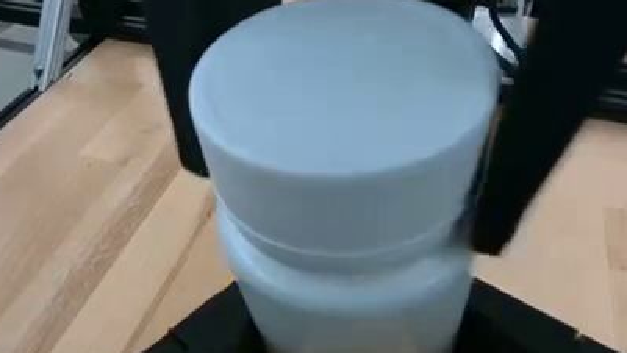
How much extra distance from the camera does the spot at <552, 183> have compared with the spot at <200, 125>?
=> 0.341 metres
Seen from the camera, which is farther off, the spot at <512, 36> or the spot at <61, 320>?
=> the spot at <512, 36>
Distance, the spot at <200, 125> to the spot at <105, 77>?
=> 0.505 metres
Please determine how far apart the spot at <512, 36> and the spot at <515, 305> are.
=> 0.455 metres
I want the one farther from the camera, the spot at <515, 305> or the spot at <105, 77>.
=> the spot at <105, 77>
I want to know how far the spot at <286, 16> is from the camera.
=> 0.074 metres
